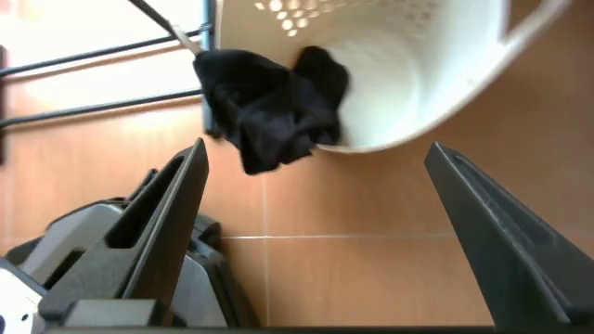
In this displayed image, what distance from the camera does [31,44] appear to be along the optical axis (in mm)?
872

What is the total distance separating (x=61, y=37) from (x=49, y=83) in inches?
5.42

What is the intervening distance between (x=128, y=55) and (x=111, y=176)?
0.330 meters

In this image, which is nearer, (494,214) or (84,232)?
(494,214)

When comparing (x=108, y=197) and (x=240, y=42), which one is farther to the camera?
(x=108, y=197)

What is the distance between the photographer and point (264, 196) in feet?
2.325

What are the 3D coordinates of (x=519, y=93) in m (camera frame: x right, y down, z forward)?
(0.464, -0.156, 0.617)

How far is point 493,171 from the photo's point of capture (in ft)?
2.039

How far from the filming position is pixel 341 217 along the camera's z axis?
0.672m

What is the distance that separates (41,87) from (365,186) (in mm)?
954

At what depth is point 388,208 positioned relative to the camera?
2.153ft

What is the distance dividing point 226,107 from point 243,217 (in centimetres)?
36.5

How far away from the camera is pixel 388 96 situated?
2.145 ft

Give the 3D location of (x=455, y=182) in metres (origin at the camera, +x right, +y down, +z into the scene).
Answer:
(0.087, 0.008, 0.164)

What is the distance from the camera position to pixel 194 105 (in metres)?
0.754

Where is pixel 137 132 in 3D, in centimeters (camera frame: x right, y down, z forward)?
(-41.6, -9.5, 78.6)

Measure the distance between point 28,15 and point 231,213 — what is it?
2.854 ft

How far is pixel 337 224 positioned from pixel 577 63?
586 millimetres

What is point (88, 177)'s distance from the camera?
2.678 feet

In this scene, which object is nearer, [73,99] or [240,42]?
[240,42]

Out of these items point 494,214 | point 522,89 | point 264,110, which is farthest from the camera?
point 522,89

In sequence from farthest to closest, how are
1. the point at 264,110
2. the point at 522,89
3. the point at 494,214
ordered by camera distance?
the point at 522,89 → the point at 264,110 → the point at 494,214

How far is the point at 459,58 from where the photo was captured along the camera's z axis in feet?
1.545
